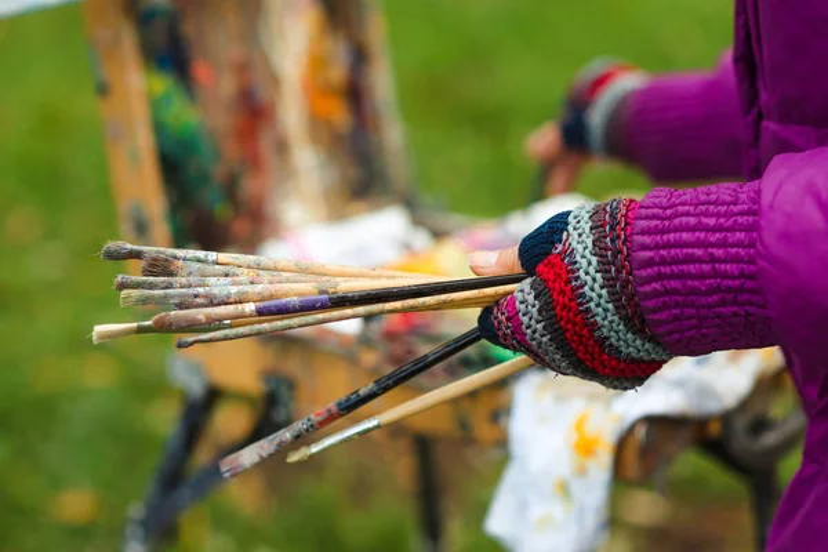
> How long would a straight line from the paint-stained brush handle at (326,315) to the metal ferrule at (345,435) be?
0.076 metres
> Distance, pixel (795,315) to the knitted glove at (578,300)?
0.114 metres
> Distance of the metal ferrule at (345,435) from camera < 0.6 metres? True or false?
false
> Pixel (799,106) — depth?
0.938 metres
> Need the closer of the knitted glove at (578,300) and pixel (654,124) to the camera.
the knitted glove at (578,300)
